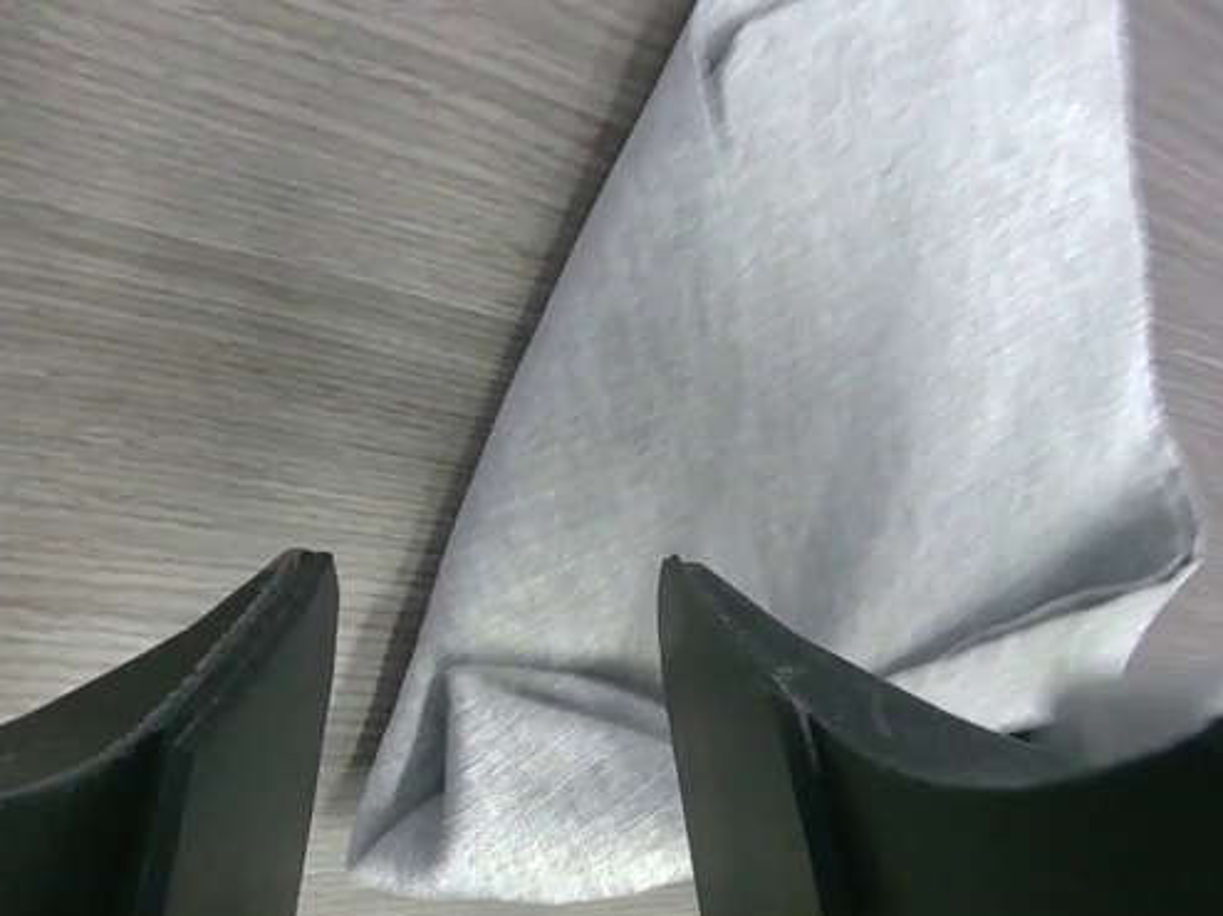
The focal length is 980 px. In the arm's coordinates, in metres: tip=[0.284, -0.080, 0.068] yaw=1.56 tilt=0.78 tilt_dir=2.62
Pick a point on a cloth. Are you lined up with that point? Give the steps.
Cloth: at (838, 370)
Going straight down, the gripper lands at: (372, 494)
Gap right in the picture ≈ 0.123 m
Gap up in the picture ≈ 0.019 m
Picture right, in the arm's axes = (cos(yaw), sin(yaw)) = (cos(1.56), sin(1.56)) = (0.011, 1.000)
Picture up, in the arm's axes = (-sin(yaw), cos(yaw)) = (-1.000, 0.011)
Move = gap right * picture right + gap up * picture up = 0.123 * (0.011, 1.000) + 0.019 * (-1.000, 0.011) = (-0.018, 0.123) m
Target = tip + move = (0.284, -0.080) + (-0.018, 0.123) = (0.266, 0.043) m
Length of the move = sqrt((-0.018)^2 + 0.123^2) = 0.124 m
Lined up (within 0.02 m)? 0.124 >= 0.02, so no
